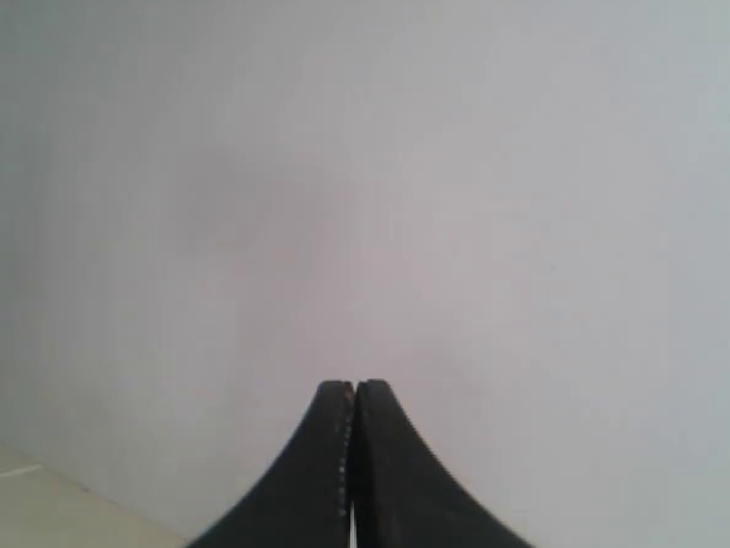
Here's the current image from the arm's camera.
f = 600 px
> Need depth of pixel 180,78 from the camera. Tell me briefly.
85 centimeters.
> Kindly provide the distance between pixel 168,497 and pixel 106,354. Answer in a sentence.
It's about 24 centimeters.
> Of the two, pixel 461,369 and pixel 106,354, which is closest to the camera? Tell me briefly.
Closer: pixel 461,369
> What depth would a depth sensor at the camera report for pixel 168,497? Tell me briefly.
Approximately 92 centimeters.
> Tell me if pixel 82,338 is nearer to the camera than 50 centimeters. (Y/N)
N
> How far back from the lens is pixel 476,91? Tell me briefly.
68 centimeters from the camera.
